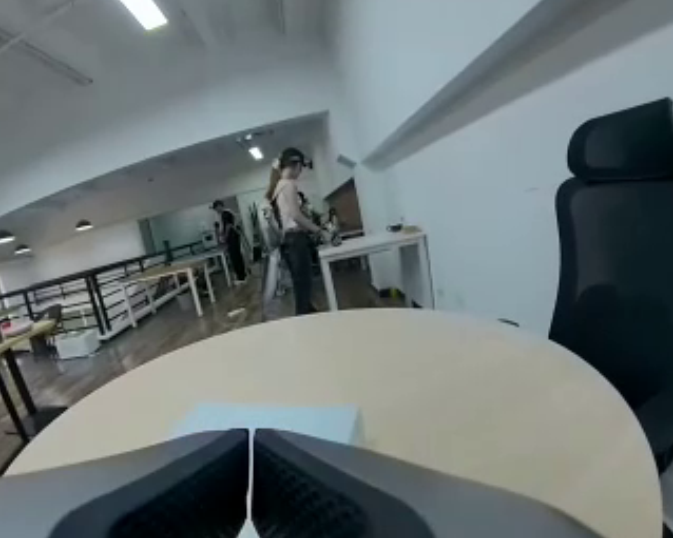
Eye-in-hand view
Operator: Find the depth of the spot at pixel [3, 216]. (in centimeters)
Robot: 298
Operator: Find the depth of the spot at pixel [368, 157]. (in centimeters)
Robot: 293
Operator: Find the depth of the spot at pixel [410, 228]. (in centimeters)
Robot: 261
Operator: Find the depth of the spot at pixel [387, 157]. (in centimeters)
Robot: 286
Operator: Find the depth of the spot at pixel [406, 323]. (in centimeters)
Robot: 78
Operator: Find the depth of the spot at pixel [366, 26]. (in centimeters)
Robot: 193
